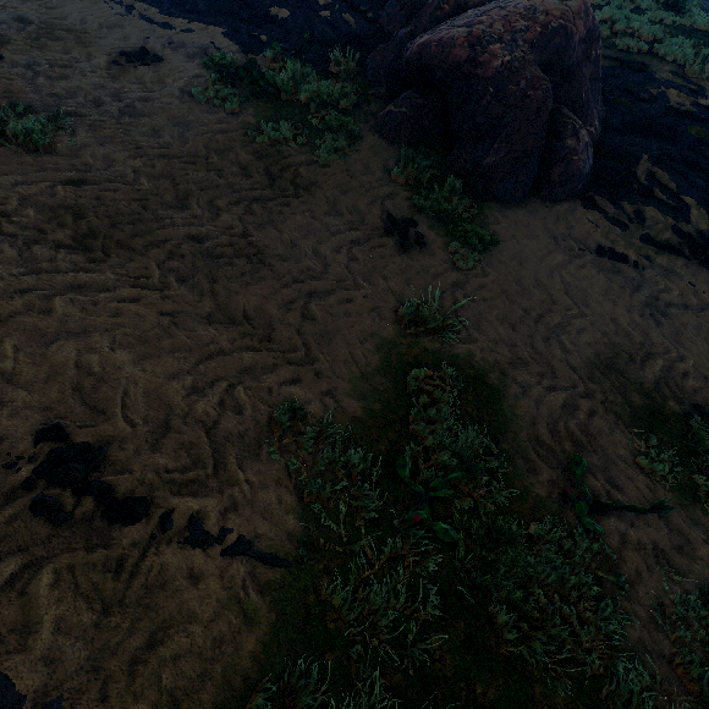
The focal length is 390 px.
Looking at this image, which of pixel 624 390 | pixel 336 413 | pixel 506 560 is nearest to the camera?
pixel 506 560

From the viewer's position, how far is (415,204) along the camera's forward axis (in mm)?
5945

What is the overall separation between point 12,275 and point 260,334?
5.69 feet

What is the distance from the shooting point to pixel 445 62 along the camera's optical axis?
623cm

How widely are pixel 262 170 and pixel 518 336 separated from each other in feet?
13.9

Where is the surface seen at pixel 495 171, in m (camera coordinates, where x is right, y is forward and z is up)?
(2.29, 6.23, 2.96)

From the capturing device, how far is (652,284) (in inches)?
234

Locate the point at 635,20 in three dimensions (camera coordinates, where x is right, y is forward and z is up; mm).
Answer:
(7134, 9655, 8501)

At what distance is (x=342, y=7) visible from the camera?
848cm

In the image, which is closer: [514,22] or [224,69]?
[514,22]

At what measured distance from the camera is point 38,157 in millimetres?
4238

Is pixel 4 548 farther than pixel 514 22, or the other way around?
pixel 514 22

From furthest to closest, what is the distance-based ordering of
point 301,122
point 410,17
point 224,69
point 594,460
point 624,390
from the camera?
point 410,17
point 224,69
point 301,122
point 624,390
point 594,460

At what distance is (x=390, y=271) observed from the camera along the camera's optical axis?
4790mm

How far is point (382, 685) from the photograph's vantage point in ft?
5.47

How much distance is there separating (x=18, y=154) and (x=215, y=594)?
4.95 metres

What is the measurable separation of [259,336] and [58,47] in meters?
7.55

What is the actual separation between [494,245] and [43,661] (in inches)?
233

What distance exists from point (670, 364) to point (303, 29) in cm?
932

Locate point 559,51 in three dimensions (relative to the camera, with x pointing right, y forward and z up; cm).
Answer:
(336, 626, 497)

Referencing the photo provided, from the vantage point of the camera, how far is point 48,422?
1930 millimetres

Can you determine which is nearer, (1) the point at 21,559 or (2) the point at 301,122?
(1) the point at 21,559

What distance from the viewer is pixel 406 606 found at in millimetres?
1993
